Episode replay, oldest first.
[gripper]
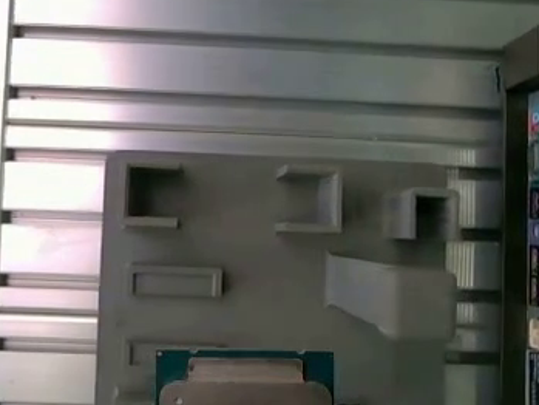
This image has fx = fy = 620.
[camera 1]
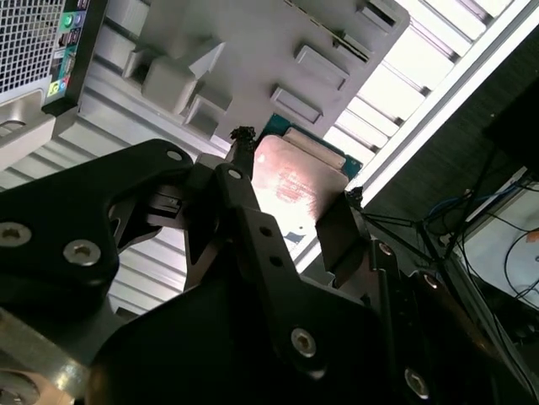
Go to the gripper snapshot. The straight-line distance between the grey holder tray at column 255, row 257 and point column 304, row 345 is 6.3 cm.
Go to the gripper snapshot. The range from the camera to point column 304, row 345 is 39.0 cm.
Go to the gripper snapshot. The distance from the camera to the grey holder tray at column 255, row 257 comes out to 38.7 cm.
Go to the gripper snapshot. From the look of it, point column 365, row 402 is 39.3 cm from the camera.
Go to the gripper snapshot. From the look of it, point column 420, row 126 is 41.3 cm from the camera.
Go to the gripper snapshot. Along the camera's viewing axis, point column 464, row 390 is 41.0 cm out.
